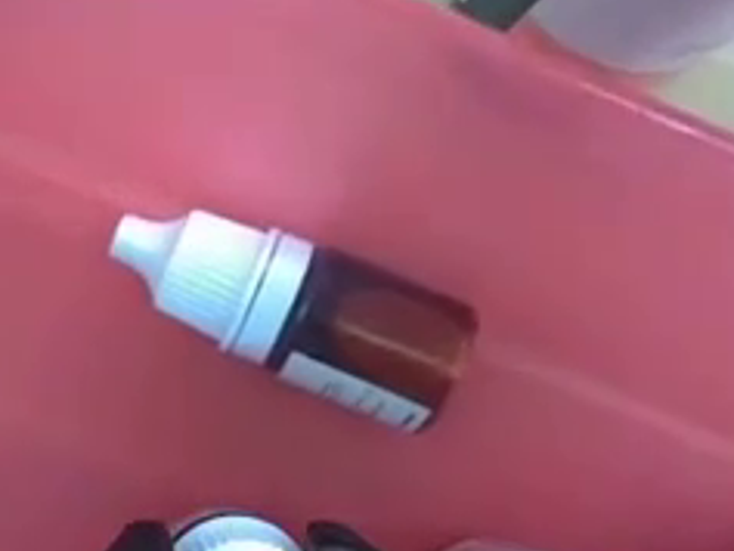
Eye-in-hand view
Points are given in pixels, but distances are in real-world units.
From the spot at pixel (193, 373) to the spot at pixel (463, 434) it is 0.041 m.
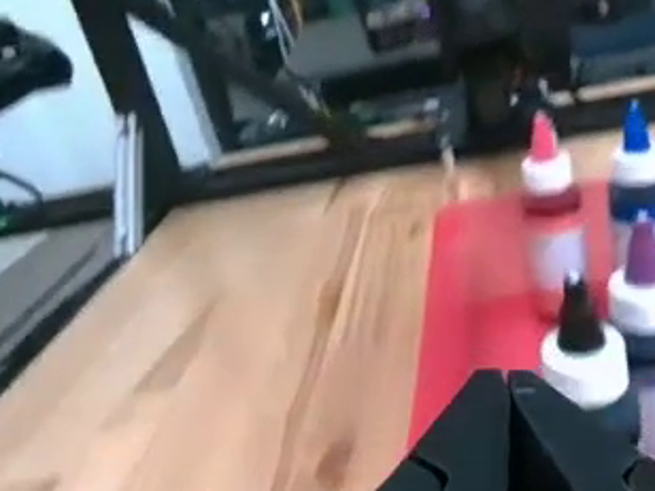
From the spot at pixel (62, 353) to the spot at pixel (462, 404) it is 0.510 m.
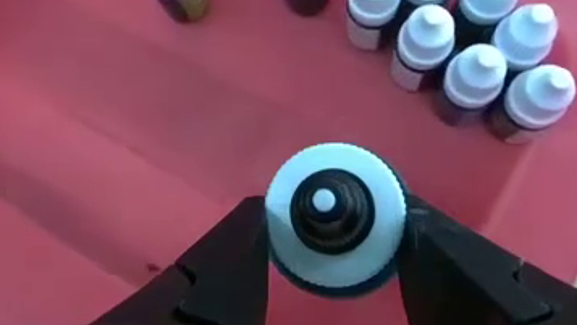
From the spot at pixel (67, 21) to the spot at pixel (471, 156) it is 0.174 m.
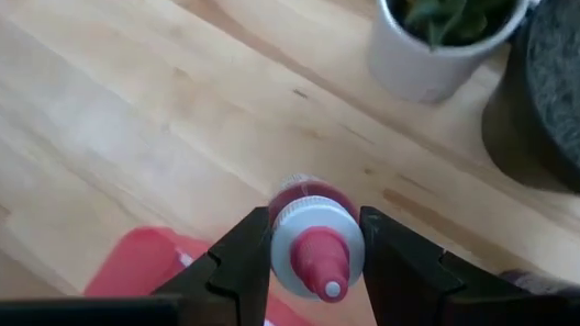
From the spot at pixel (134, 2) to the spot at pixel (355, 258) it is 0.291 m.
